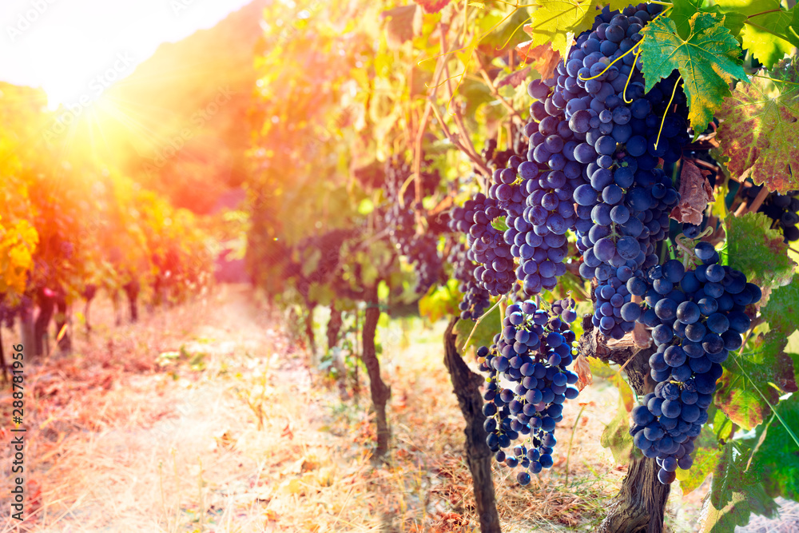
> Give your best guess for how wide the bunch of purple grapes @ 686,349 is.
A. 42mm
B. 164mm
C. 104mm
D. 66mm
C. 104mm
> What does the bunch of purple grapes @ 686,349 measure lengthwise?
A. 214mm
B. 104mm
A. 214mm
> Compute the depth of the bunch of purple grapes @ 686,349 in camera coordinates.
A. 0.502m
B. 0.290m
A. 0.502m
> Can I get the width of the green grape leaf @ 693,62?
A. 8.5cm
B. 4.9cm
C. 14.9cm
A. 8.5cm
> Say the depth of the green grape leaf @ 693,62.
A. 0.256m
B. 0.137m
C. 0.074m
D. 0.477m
D. 0.477m
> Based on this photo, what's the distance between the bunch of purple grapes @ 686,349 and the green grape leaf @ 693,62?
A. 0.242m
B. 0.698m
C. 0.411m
A. 0.242m
